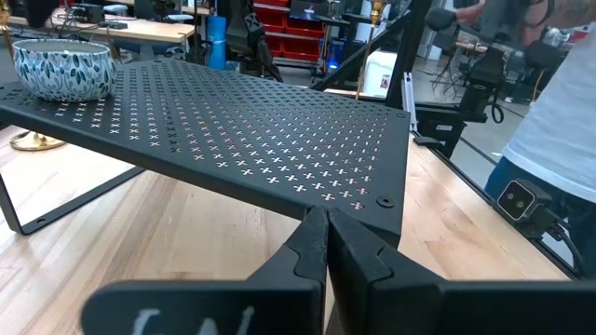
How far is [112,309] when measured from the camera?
3.4 cm

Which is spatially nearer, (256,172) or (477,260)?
(256,172)

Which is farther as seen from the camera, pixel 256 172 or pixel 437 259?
pixel 437 259

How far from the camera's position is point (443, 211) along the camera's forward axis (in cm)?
41.4

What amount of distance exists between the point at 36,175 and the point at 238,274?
10.87 inches

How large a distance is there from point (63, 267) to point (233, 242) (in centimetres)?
14.2

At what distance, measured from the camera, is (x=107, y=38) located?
1.966m

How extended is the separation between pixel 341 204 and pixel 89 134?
157mm

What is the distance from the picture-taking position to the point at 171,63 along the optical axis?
34.2 centimetres

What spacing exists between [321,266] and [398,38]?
0.792 metres

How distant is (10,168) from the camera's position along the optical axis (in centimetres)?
34.9

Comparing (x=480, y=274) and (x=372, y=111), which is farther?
(x=480, y=274)

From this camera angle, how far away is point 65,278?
9.50 inches

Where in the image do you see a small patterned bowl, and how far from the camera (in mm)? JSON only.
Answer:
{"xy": [63, 68], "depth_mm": 207}

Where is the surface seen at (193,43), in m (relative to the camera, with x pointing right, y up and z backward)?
(-0.968, 1.143, -2.704)

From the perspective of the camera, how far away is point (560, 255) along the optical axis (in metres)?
0.359

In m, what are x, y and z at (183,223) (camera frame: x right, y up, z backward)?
(-0.124, -0.057, -0.320)

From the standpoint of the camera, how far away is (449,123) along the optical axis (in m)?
0.800

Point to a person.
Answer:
(559, 111)
